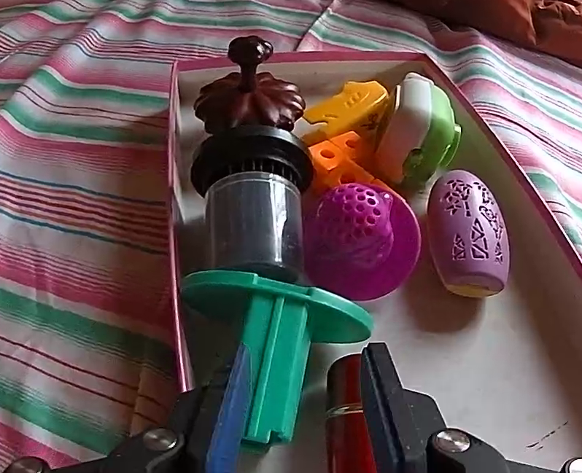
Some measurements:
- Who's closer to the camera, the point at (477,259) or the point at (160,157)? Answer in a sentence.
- The point at (477,259) is closer.
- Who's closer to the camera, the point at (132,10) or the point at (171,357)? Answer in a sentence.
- The point at (171,357) is closer.
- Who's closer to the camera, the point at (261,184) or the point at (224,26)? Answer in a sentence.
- The point at (261,184) is closer.
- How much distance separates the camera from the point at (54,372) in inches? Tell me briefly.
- Estimated at 6.8 in.
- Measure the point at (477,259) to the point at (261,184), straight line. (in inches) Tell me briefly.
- Best guess: 4.1 in.
